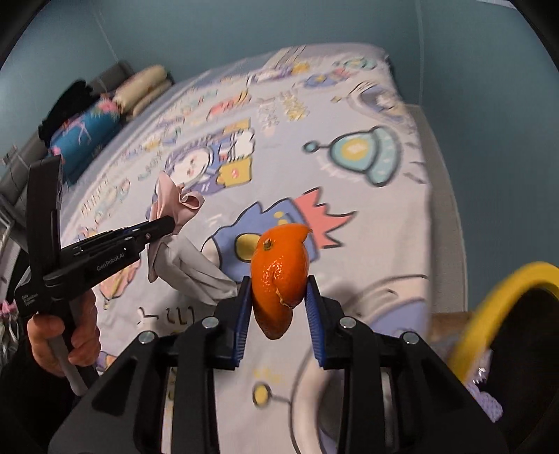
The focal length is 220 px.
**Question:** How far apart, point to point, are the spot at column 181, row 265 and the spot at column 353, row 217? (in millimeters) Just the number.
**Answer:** 203

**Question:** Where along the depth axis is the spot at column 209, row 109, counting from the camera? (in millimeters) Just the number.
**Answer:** 642

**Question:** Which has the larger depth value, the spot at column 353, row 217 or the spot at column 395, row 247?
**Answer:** spot at column 353, row 217

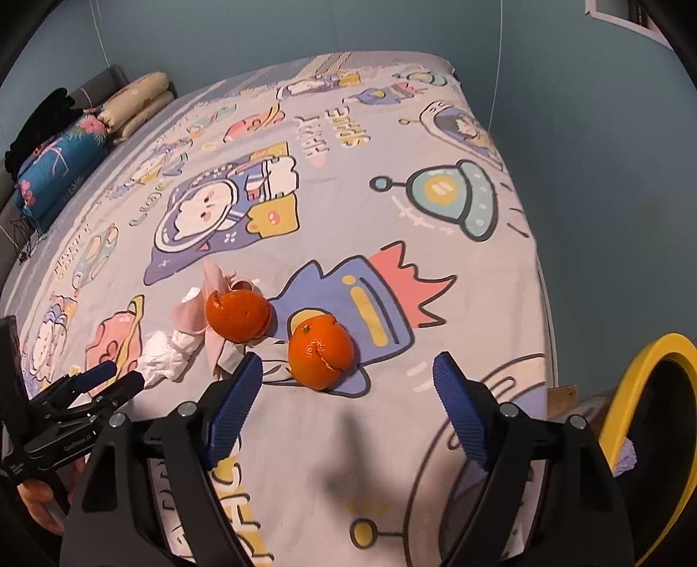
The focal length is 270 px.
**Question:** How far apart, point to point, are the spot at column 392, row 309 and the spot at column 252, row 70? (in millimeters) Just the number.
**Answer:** 1699

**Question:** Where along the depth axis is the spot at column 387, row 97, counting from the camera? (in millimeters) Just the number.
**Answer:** 501

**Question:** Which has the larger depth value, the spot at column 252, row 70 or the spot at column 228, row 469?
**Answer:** spot at column 252, row 70

